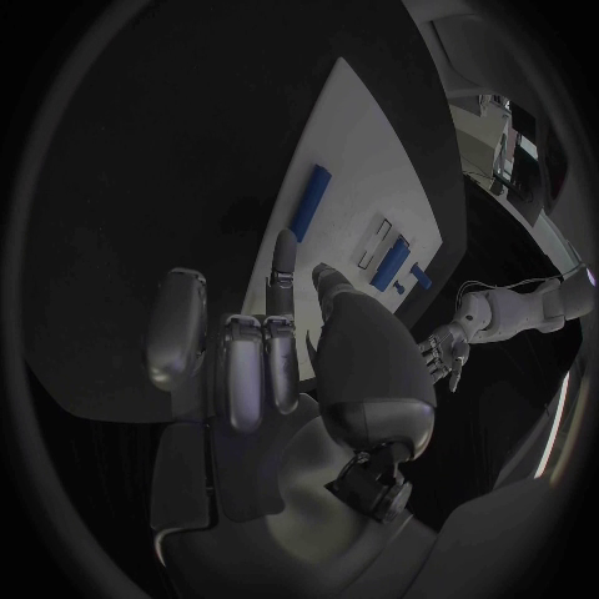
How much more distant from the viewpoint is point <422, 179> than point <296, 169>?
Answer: 5.5 cm.
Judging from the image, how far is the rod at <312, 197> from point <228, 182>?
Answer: 6.3 cm.
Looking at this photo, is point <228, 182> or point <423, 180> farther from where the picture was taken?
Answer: Point <423, 180>.
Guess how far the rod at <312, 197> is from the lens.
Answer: 11.9 cm.
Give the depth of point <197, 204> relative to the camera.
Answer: 10.5 cm.
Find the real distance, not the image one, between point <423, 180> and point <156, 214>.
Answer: 30.1 cm.
